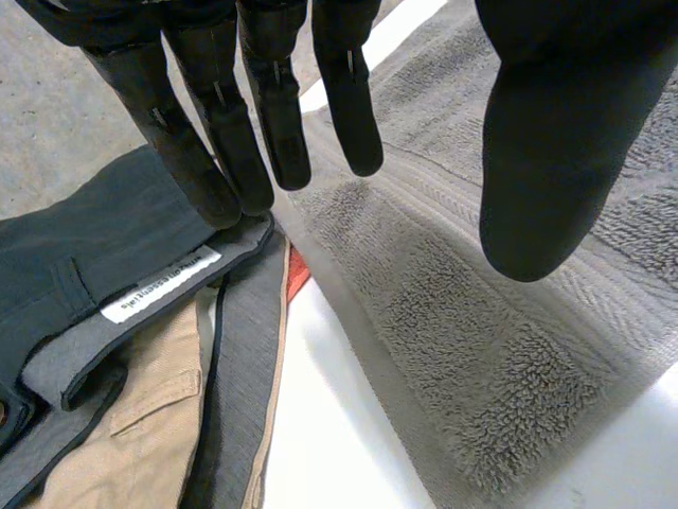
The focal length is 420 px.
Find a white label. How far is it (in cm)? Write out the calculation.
Position in the image: (167, 280)
Edges: (107, 318), (212, 250)
Size in pixels = √((212 − 107)² + (318 − 250)²) = 125 px
Actual size ≈ 7.1 cm
Distance from the camera = focal length × actual size / size in pixels = 420 × 7.1 / 125 = 23.9 cm
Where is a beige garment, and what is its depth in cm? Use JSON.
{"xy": [132, 463], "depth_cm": 19.5}
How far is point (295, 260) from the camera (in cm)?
28.2
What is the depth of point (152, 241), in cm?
25.8
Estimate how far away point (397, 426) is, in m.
0.16
